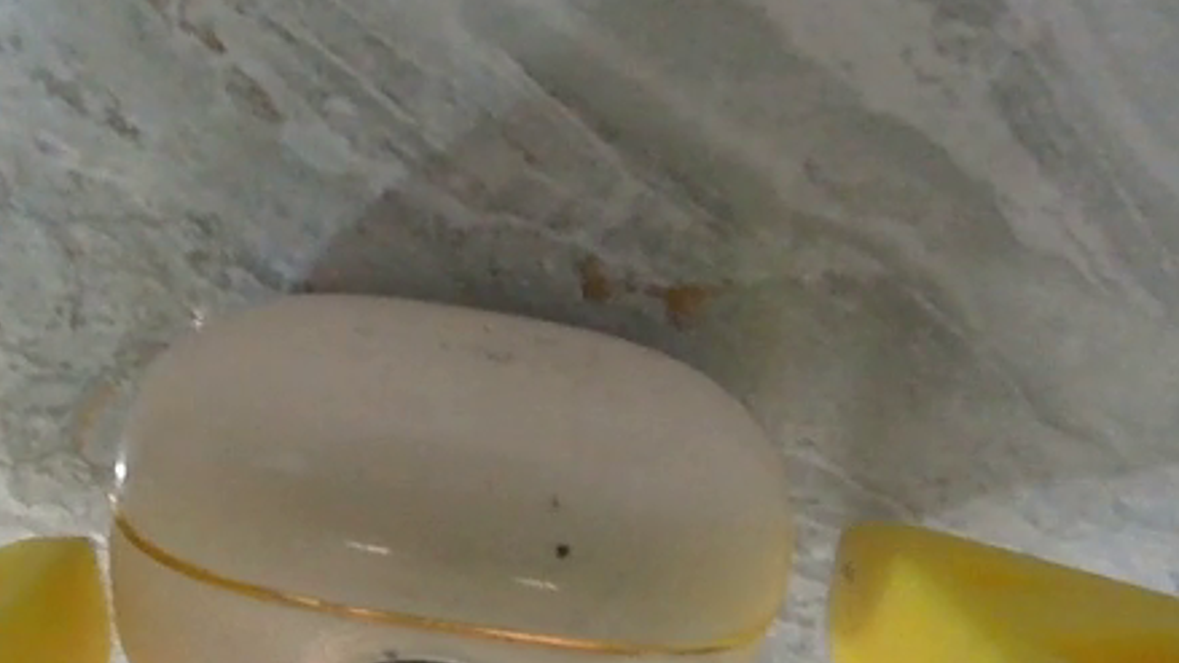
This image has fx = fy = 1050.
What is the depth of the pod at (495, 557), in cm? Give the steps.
Actual span ≈ 5.1 cm
Endpoints: (117, 499), (781, 601)
Apparent span = √((781 - 117)² + (601 - 499)²) = 672 px
Distance = focal length · actual span / apparent span = 1050 · 5.1 / 672 = 8.0 cm
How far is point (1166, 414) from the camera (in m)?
0.092
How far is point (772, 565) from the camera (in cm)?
8.0
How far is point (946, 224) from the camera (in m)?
0.083
